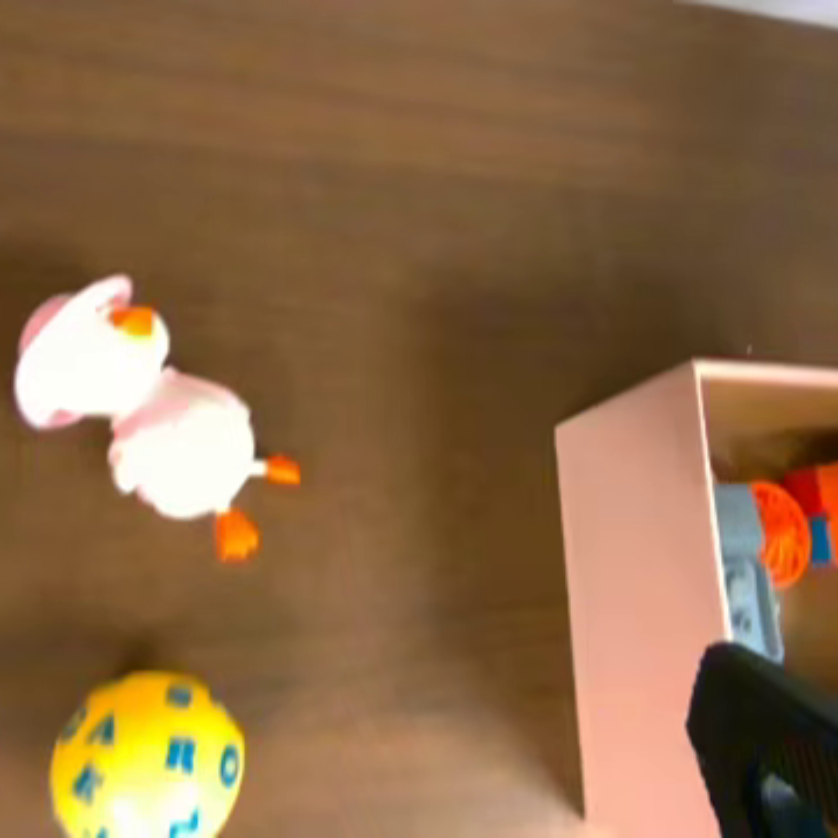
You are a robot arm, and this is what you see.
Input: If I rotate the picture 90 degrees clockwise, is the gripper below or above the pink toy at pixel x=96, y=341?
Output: Below
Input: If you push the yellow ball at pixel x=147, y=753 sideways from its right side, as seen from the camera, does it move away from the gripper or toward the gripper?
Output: Away from the gripper
